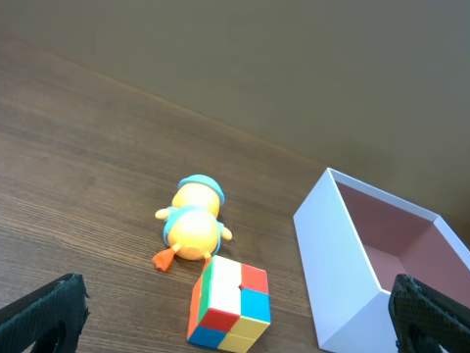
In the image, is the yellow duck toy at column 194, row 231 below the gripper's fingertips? no
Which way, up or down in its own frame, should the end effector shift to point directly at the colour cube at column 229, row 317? down
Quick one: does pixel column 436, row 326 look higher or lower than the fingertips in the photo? lower
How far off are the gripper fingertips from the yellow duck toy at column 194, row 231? approximately 200 mm
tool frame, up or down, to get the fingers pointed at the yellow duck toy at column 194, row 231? down
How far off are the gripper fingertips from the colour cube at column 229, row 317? approximately 147 mm
